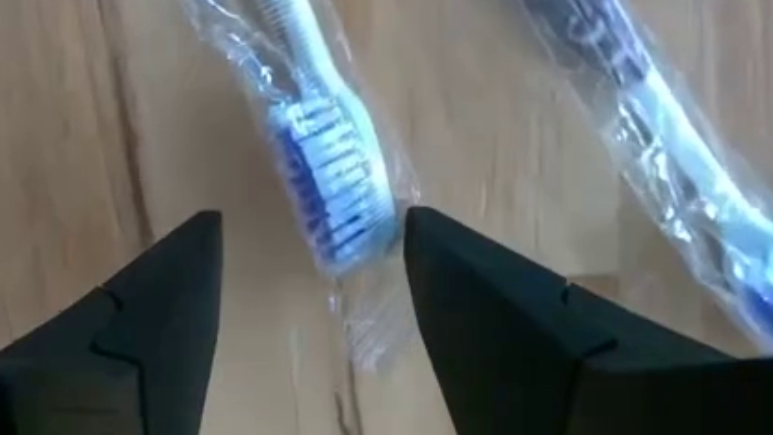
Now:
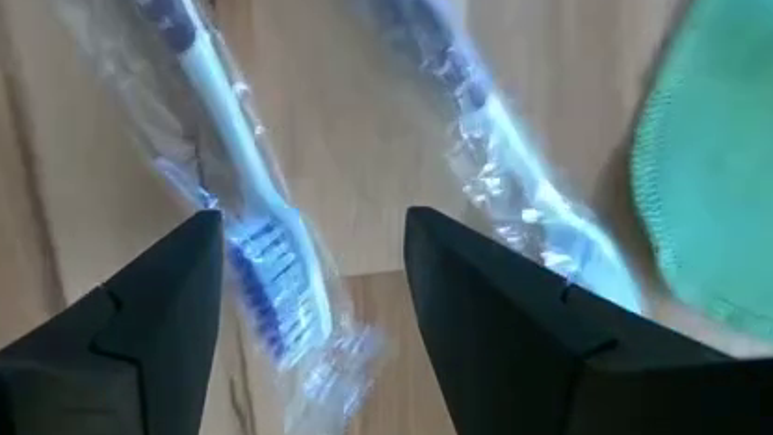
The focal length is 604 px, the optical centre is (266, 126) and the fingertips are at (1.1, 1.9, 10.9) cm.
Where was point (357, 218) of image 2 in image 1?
[487, 206]
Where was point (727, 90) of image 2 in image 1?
out of view
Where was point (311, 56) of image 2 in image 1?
[433, 24]
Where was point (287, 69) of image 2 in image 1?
[406, 41]
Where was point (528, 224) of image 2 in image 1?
[703, 220]
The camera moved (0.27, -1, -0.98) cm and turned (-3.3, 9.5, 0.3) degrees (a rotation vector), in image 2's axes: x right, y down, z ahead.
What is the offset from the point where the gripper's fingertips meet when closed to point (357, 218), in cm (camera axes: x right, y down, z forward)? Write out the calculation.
In image 1: (487, 206)
Lens distortion: small
Corrected for the turn = (487, 206) rotated by (3.3, -9.5, -0.3) degrees = (378, 167)
Disparity in y = 167 - 218 = -51 px
Pixels from centre = 167 - 126 = 41 px
Depth = (focal length * move down - pixels from centre * move ahead) / disparity = (604 * (-1) - 41 * (-0.98)) / (-51) = (-604 - (-40.18)) / (-51) = -563.82 / (-51) = 11.1 cm
Right of the camera = (x - centre x) * depth / focal length = (357 - 266) * 11.1 / 604 = 1.7 cm
Down from the camera = (y - centre y) * depth / focal length = (218 - 126) * 11.1 / 604 = 1.7 cm
Offset = (right, down, depth) - fingertips = (1.7, 1.7, 11.1) - (1.1, 1.9, 10.9) = (0.6, -0.2, 0.2) cm
Is that point where the fingertips would close? yes
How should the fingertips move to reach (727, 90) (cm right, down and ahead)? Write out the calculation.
In image 1: out of view, so can't triangulate
Estimated depth ~ 11.9 cm
Right of the camera = (x - centre x) * depth / focal length = (727 - 266) * 11.9 / 604 = 9.1 cm
Down from the camera = (y - centre y) * depth / focal length = (90 - 126) * 11.9 / 604 = -0.7 cm
Offset = (right, down, depth) - fingertips = (9.1, -0.7, 11.9) - (1.1, 1.9, 10.9) = (8.0, -2.6, 1.0) cm
Is that point where the fingertips would close? no
